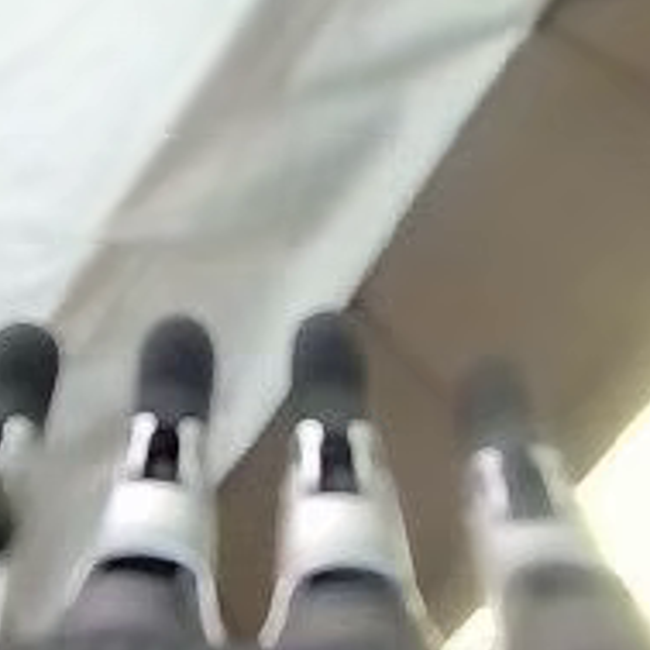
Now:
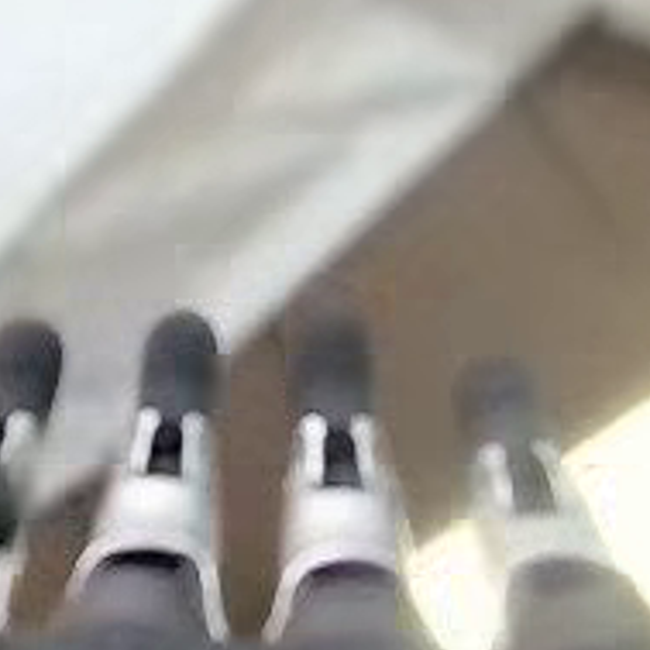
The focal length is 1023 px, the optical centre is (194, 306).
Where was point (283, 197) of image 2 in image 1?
[352, 153]
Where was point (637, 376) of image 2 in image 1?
out of view
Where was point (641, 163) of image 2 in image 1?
out of view
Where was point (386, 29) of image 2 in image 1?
out of view
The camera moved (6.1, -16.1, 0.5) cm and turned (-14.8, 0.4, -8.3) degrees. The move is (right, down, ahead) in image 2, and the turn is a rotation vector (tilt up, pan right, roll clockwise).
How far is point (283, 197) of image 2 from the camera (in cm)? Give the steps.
In image 1: (352, 153)
Lens distortion: small
Without the rotation = (352, 153) rotated by (14.8, -0.4, 8.3) degrees = (398, -107)
Parallax in y = -107 - 197 = -304 px
Pixels from centre = -107 - 306 = -413 px
Depth = (focal length * move down - pixels from centre * move ahead) / parallax = (1023 * (-16.1) - (-413) * 0.5) / (-304) = (-16470.3 - (-206.5)) / (-304) = -16263.8 / (-304) = 53.5 cm
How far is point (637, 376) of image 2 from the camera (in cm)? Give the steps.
In image 1: out of view, so can't triangulate
Depth by eye ≈ 47.7 cm
